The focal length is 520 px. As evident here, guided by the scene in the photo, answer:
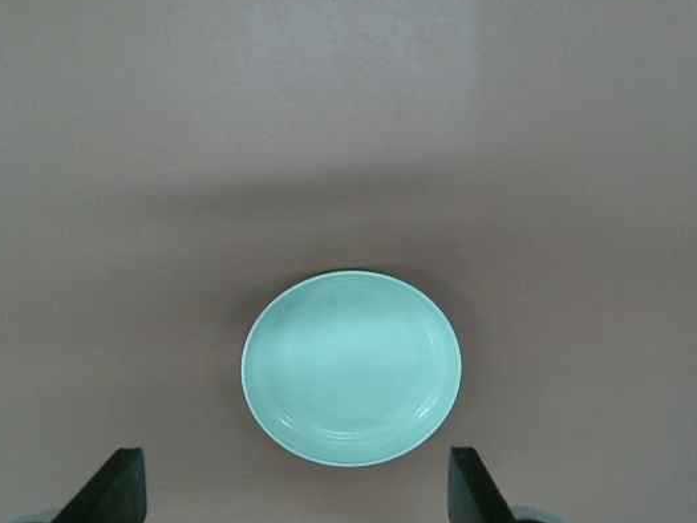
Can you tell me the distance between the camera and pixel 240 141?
16.73 inches

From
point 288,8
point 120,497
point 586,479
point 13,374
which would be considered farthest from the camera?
point 586,479

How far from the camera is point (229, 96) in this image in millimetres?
414

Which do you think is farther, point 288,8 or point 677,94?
point 677,94

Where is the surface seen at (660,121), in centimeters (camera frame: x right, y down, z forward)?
(26.0, -11.7, 43.7)

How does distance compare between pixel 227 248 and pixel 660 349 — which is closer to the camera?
pixel 227 248

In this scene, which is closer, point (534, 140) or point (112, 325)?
point (534, 140)

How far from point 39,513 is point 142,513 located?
1.614 ft

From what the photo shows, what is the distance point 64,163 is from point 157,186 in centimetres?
7.9

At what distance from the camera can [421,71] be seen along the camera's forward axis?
0.417m

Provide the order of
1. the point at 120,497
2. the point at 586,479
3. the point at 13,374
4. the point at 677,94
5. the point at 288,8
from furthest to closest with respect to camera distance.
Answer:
the point at 586,479
the point at 13,374
the point at 677,94
the point at 288,8
the point at 120,497

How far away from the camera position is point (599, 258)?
469 mm

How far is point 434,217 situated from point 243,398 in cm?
24.9

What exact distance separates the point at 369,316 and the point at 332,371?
0.064 m

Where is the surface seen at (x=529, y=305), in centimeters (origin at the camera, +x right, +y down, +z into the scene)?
(16.6, 4.1, 47.9)

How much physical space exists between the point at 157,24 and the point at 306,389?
13.30 inches

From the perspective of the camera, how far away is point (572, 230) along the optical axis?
1.510 feet

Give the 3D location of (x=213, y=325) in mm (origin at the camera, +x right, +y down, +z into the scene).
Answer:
(-125, 59, 470)

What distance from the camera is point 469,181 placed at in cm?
44.4

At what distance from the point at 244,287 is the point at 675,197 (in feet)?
1.267

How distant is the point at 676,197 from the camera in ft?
1.494

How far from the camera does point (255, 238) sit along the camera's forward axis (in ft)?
1.474

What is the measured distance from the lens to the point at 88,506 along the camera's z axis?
0.375 feet
